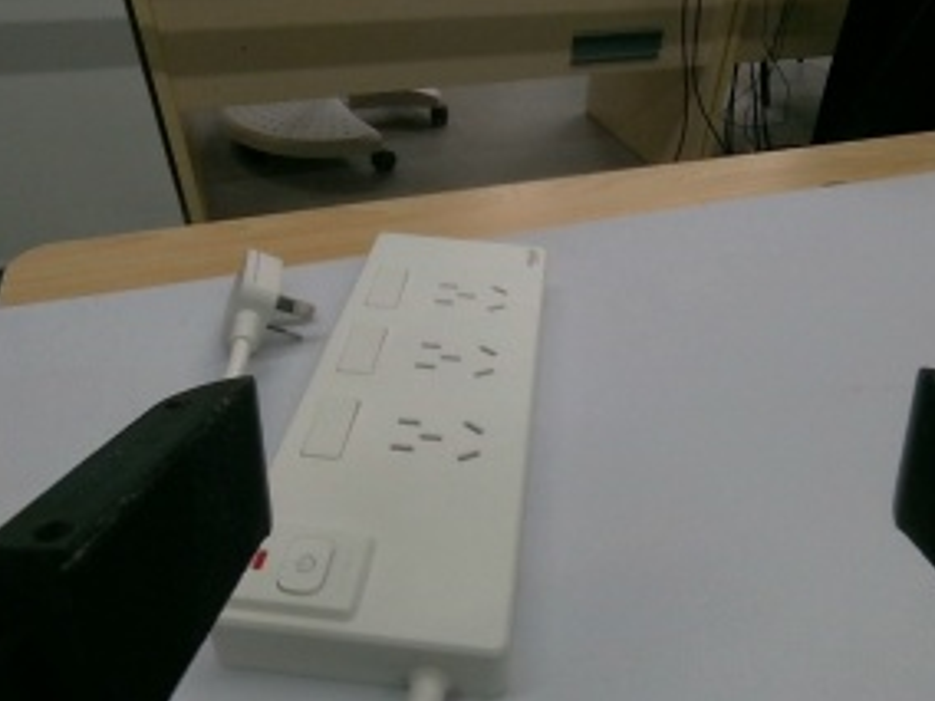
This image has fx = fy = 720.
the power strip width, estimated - 8.4 cm
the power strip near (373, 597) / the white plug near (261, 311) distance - 15.2 cm
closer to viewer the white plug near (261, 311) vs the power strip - The power strip
